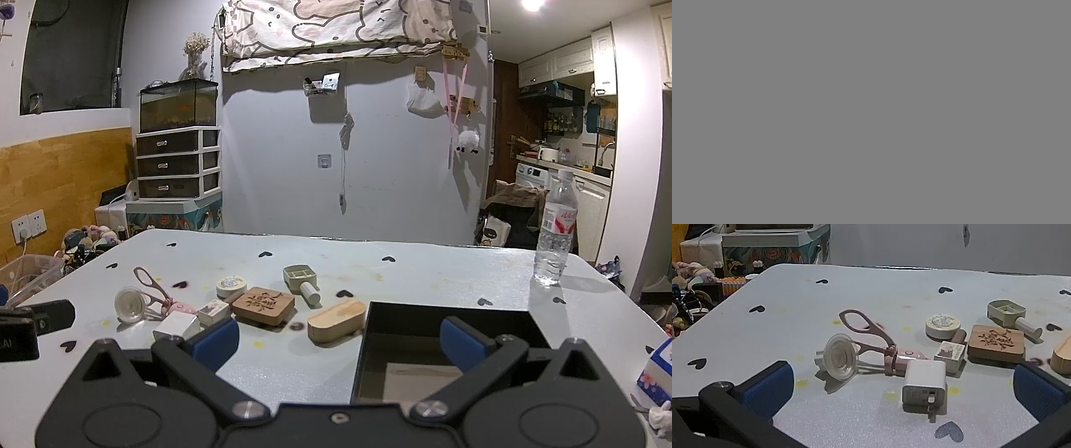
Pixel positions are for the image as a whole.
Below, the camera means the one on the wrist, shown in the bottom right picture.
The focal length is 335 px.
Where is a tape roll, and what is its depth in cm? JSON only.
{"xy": [942, 326], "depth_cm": 47.9}
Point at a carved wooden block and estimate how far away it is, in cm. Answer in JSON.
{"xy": [997, 343], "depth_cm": 42.8}
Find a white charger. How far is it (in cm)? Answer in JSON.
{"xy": [925, 384], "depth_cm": 33.6}
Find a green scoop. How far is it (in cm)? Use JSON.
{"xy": [1011, 314], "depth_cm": 49.8}
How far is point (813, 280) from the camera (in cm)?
69.1
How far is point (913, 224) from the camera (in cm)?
130.4
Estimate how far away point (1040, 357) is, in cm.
42.9
